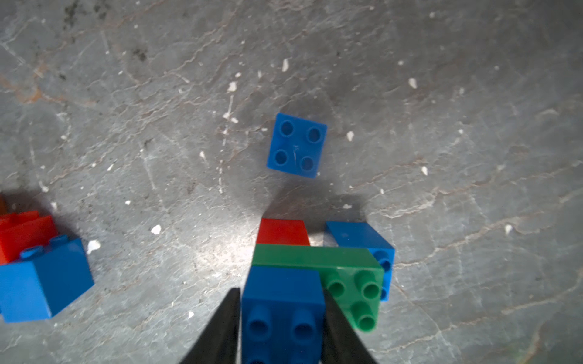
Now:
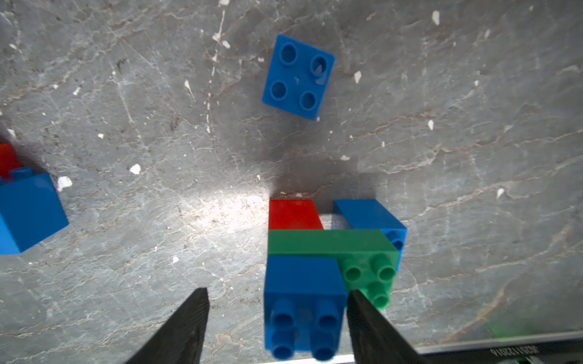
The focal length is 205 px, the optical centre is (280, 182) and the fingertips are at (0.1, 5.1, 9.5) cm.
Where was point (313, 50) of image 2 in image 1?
[307, 123]
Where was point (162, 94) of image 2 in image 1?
[181, 164]
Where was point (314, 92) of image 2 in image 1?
[311, 157]
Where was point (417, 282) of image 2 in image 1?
[439, 328]
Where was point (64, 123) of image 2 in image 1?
[97, 194]
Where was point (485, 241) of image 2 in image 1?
[505, 280]
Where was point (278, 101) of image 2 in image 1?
[281, 166]
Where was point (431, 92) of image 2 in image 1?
[420, 143]
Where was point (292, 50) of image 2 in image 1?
[290, 125]
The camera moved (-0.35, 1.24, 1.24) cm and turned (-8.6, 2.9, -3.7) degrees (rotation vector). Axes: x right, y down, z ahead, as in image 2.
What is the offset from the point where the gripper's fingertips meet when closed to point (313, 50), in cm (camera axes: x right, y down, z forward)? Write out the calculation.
In image 1: (307, 123)
Lens distortion: small, but non-square pixels can throw off triangulation
Estimated depth ≈ 10.3 cm
Right of the camera ≈ 1.6 cm
Down from the camera ≈ -6.2 cm
Offset = (right, down, depth) − fingertips = (1.6, -6.2, 10.3) − (0.1, 5.1, 9.5) = (1.5, -11.3, 0.8) cm
Between the fingers? no
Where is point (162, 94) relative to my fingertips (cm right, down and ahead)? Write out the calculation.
In image 1: (181, 164)
Lens distortion: small, but non-square pixels can throw off triangulation
Estimated depth ≈ 12.5 cm
Right of the camera ≈ -7.2 cm
Down from the camera ≈ -5.0 cm
Offset = (right, down, depth) − fingertips = (-7.2, -5.0, 12.5) − (0.1, 5.1, 9.5) = (-7.3, -10.1, 3.0) cm
Between the fingers? no
